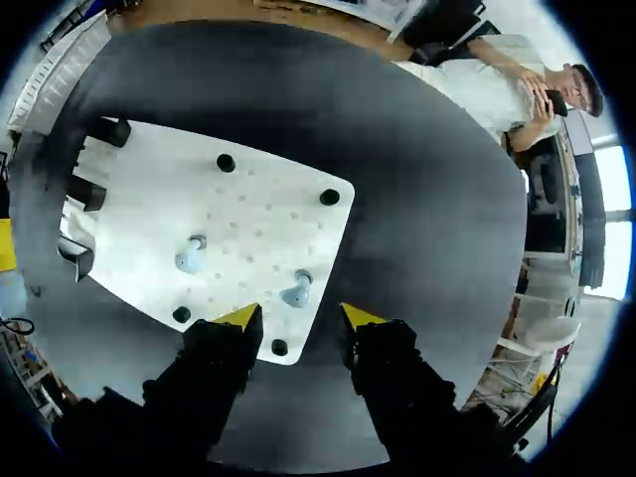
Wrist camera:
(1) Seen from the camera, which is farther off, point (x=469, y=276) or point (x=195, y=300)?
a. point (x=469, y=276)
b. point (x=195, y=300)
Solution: a. point (x=469, y=276)
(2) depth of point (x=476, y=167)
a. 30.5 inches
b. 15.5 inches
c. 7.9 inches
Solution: c. 7.9 inches
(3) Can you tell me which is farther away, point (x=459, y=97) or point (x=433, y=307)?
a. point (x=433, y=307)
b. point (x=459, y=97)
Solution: b. point (x=459, y=97)
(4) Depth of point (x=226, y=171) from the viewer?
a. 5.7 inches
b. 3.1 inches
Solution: a. 5.7 inches
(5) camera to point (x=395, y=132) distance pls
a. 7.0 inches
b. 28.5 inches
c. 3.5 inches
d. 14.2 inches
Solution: a. 7.0 inches
